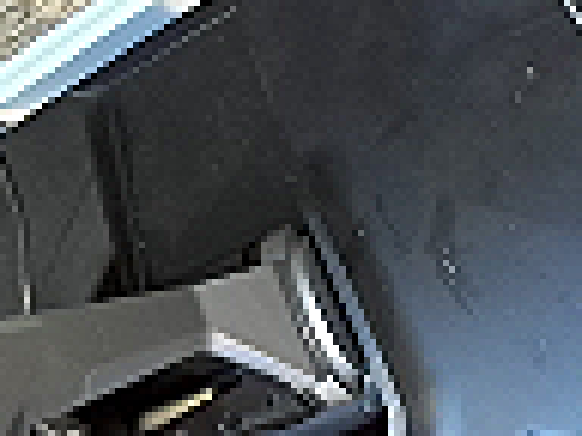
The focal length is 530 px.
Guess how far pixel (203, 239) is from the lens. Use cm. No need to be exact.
49
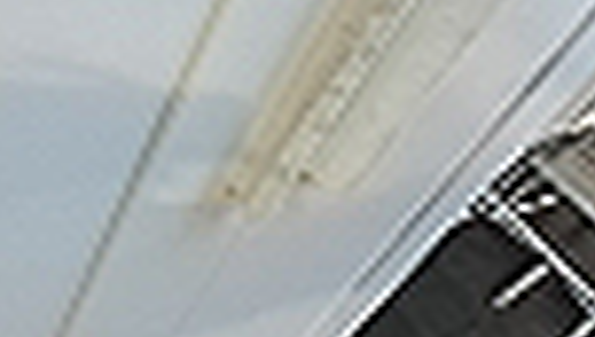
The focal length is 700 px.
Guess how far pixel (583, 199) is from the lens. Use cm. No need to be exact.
215
